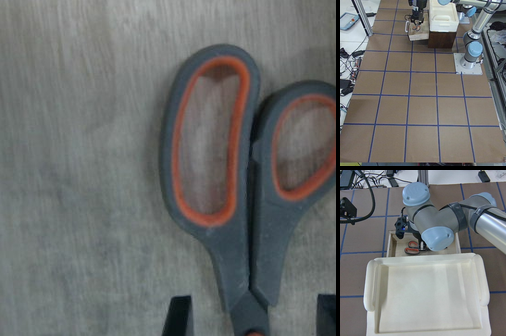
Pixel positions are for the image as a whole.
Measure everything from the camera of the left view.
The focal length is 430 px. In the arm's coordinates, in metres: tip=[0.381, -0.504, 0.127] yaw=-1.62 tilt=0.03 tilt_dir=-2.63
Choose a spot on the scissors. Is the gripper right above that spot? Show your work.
Scissors: at (238, 250)
Spot straight below the gripper: (251, 299)
Offset right in the picture: about -0.005 m
Offset up in the picture: about 0.022 m
Picture right, in the arm's axes = (cos(yaw), sin(yaw)) = (cos(-1.62), sin(-1.62)) = (-0.049, -0.999)
Picture up, in the arm's axes = (-sin(yaw), cos(yaw)) = (0.999, -0.049)
Move = offset right * picture right + offset up * picture up = -0.005 * (-0.049, -0.999) + 0.022 * (0.999, -0.049) = (0.022, 0.004) m
New position = tip + move = (0.381, -0.504) + (0.022, 0.004) = (0.403, -0.500) m
Length of the move = sqrt(0.022^2 + 0.004^2) = 0.022 m
Lined up (within 0.02 m)? 0.022 >= 0.02, so no
